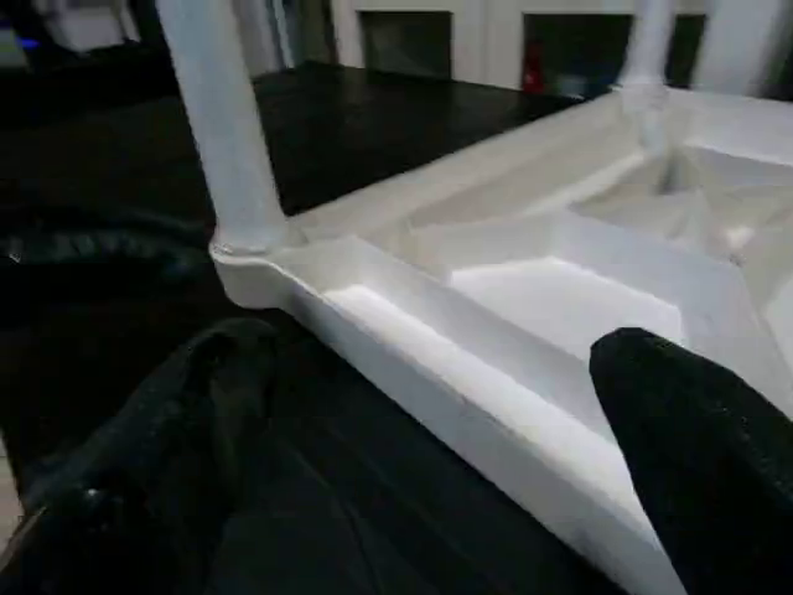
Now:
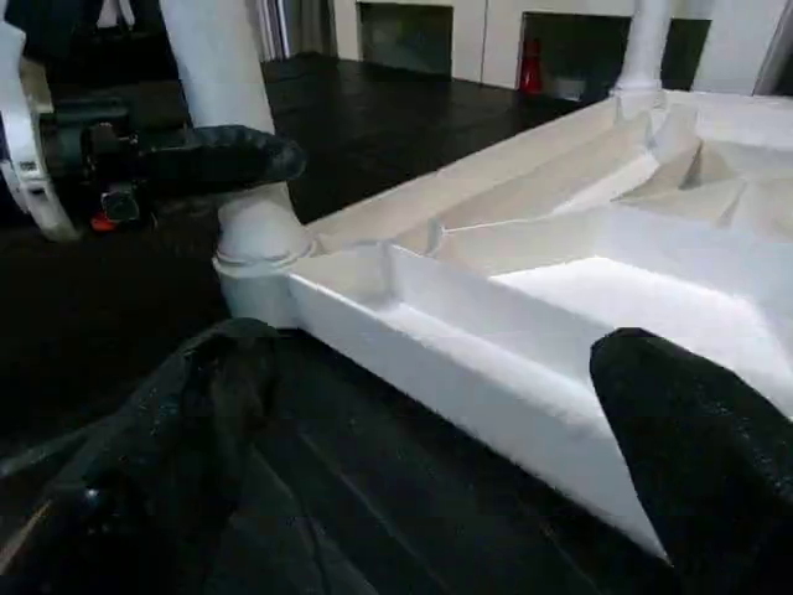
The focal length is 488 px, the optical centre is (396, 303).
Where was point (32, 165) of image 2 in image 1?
moved
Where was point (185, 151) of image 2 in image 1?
moved
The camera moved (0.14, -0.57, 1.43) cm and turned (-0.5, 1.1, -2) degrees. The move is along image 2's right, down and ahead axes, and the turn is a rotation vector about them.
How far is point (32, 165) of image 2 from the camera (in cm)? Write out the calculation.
In image 1: it moved, so can't triangulate
Depth by eye ≈ 19.5 cm
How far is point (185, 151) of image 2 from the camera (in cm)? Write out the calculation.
In image 1: it moved, so can't triangulate
Depth by eye ≈ 21.5 cm
